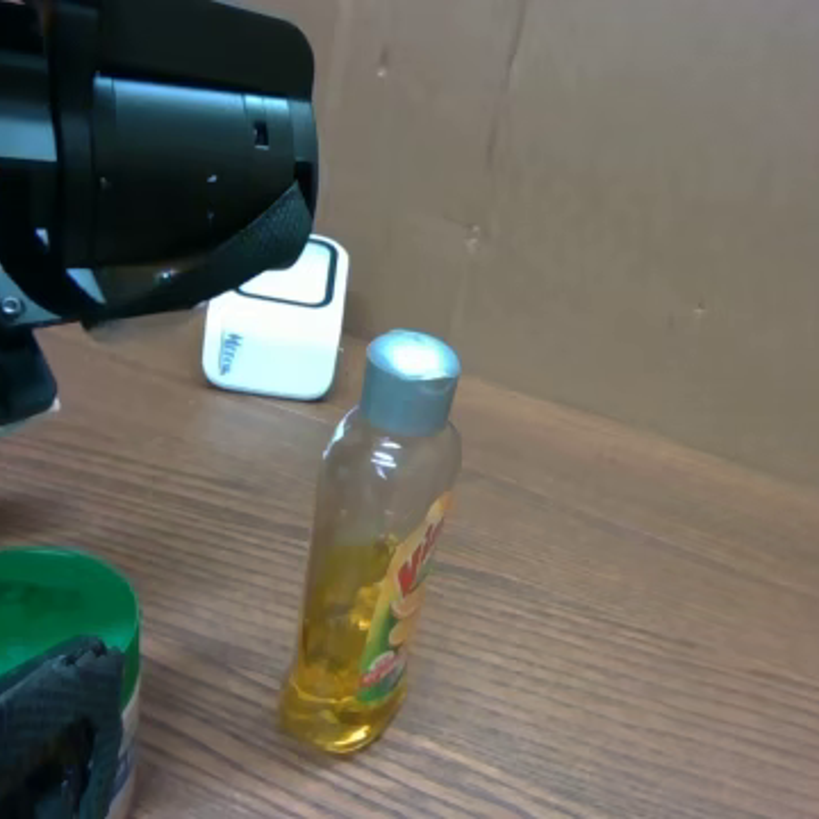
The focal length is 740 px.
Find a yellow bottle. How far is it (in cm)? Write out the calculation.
Position in the image: (392, 453)
Endpoints: (316, 527), (428, 555)
Size in the image = √((428 - 316)² + (555 - 527)²) = 115 px
Actual size ≈ 4.0 cm
Distance from the camera = focal length × actual size / size in the image = 740 × 4.0 / 115 = 25.7 cm
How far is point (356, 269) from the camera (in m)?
0.643
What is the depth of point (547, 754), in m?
0.312
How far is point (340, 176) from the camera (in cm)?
61.4
